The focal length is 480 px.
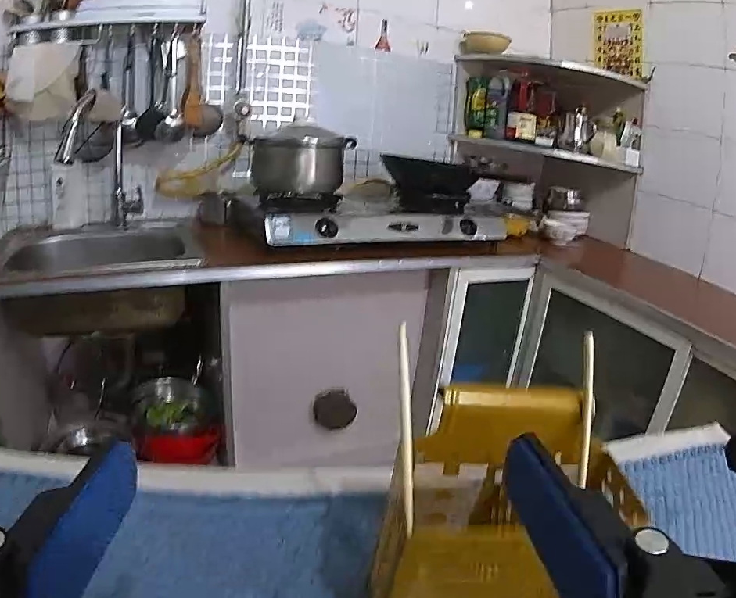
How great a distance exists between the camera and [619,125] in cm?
153.8

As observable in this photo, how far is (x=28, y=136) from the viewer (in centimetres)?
113.0

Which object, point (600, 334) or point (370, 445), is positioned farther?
point (370, 445)

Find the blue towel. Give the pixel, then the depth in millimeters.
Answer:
(208,594), 284 millimeters

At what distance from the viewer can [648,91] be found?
147.5cm

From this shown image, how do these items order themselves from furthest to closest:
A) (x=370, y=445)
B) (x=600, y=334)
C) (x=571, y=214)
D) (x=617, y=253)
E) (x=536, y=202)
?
(x=536, y=202) > (x=571, y=214) > (x=617, y=253) > (x=370, y=445) > (x=600, y=334)

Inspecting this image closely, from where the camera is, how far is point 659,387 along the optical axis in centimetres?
102.3

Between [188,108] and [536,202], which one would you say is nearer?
[188,108]

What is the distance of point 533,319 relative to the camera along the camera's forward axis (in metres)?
1.410

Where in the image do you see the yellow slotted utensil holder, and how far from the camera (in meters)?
(464, 563), 0.226 meters

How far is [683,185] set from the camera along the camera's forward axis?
141.9 centimetres

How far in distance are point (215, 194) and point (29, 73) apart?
2.243 feet

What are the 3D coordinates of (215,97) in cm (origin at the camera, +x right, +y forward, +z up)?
(-46.0, 135.4, 63.1)

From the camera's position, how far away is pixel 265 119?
1.460 meters

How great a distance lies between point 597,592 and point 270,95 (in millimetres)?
1583

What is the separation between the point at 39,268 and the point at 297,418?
77.4 centimetres

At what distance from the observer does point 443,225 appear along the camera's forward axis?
128.3cm

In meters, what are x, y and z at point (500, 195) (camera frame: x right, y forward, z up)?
(0.525, 1.818, 0.405)

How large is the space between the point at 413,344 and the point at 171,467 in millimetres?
1003
